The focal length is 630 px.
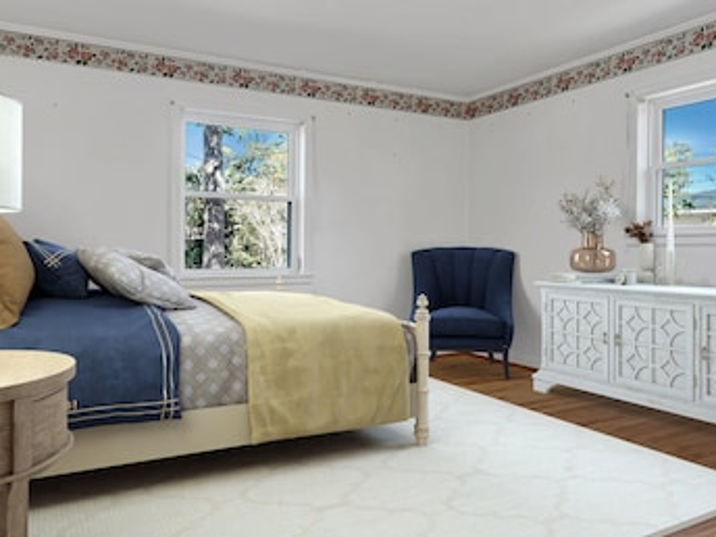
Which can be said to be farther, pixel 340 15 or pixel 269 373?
pixel 340 15

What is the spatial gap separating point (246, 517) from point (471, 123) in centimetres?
444

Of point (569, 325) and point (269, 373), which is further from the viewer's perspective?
point (569, 325)

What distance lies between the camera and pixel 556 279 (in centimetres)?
433

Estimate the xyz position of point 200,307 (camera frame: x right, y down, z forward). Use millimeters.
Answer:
(-795, 190, 3235)

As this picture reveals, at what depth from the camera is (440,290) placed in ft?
17.9

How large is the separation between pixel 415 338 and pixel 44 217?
2716 millimetres

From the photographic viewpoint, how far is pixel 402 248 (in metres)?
5.61

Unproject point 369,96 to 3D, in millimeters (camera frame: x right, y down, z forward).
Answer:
(103, -1494, 5398)

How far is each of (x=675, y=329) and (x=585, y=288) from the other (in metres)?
0.65

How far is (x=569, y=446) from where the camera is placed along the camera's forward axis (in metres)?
3.12

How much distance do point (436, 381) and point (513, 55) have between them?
2463 millimetres

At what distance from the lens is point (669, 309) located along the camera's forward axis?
3.54m

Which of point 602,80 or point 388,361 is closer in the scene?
point 388,361

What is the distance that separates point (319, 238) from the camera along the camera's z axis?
17.2 ft

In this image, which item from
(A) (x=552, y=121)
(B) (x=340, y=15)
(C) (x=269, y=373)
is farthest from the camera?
(A) (x=552, y=121)

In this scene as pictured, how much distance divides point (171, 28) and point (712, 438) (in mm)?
4063

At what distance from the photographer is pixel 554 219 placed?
195 inches

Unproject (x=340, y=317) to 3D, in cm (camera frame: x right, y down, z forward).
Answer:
(-8, 22, 293)

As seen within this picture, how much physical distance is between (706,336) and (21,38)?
4584mm

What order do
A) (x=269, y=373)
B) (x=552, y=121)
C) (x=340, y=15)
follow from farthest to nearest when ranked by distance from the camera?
(x=552, y=121) → (x=340, y=15) → (x=269, y=373)

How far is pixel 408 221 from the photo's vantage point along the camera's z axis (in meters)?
5.63

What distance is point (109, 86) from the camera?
14.6 ft
